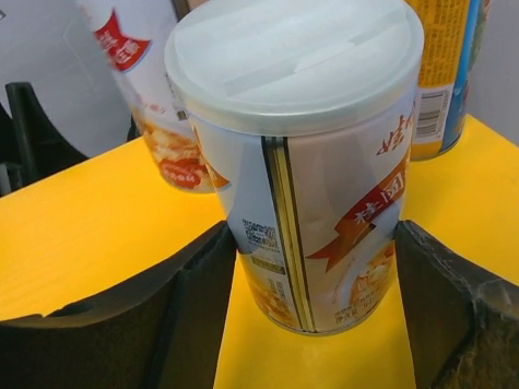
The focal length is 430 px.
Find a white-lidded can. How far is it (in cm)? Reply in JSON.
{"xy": [294, 72], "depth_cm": 9.3}
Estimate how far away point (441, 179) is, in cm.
23.0
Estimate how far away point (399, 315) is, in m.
0.18
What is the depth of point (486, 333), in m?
0.07
